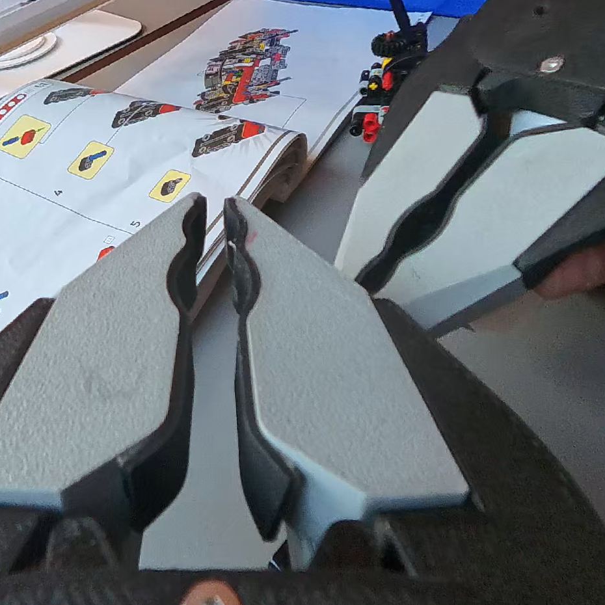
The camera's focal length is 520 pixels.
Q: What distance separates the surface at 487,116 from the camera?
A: ~179 mm
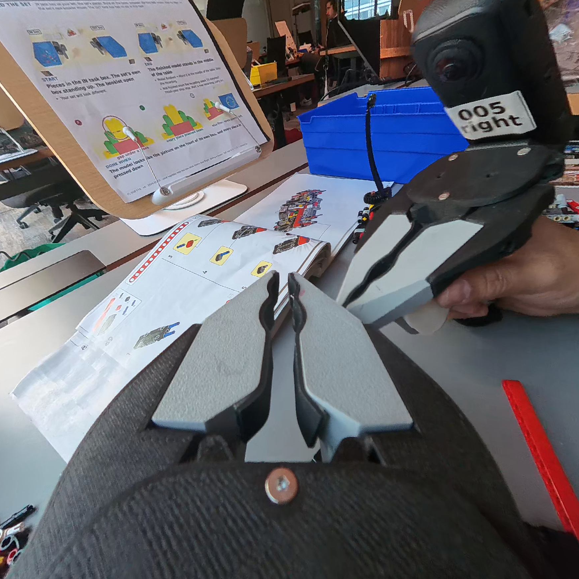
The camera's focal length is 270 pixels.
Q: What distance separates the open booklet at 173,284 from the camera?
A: ~292 mm
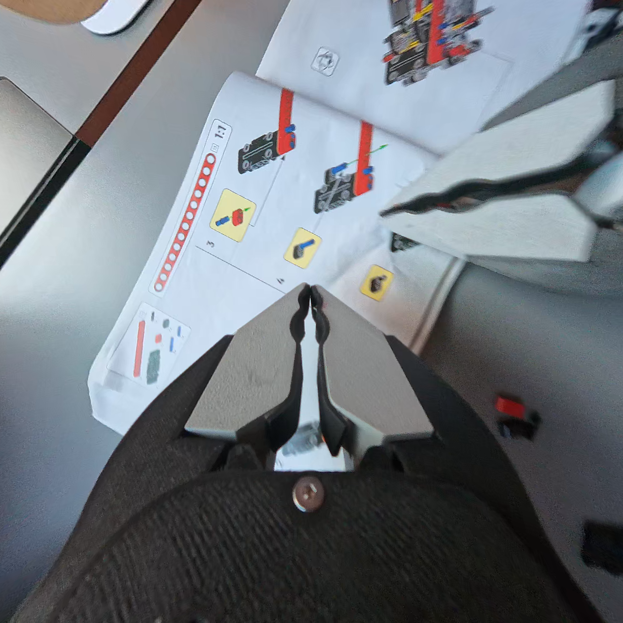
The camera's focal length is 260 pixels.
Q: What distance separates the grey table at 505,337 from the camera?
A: ~171 mm
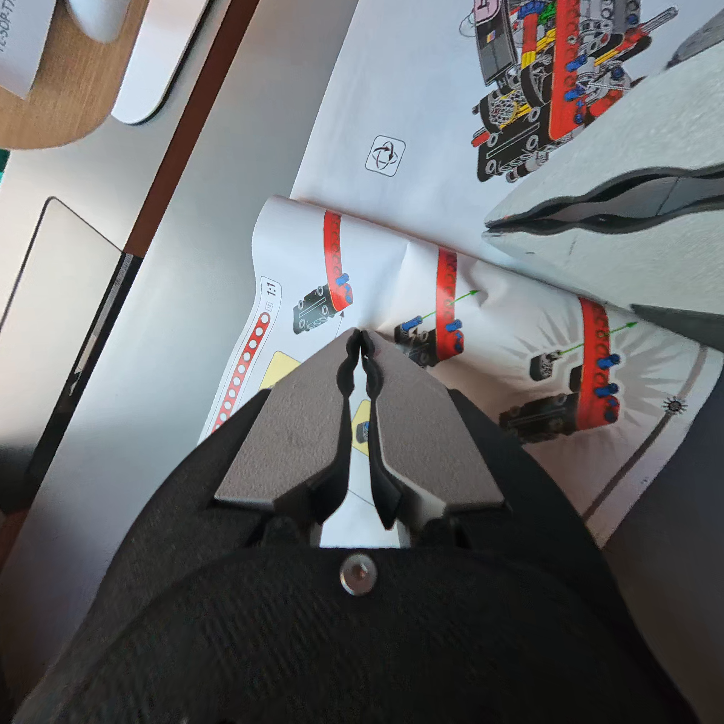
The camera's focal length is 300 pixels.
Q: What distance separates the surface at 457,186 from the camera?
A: ~138 mm
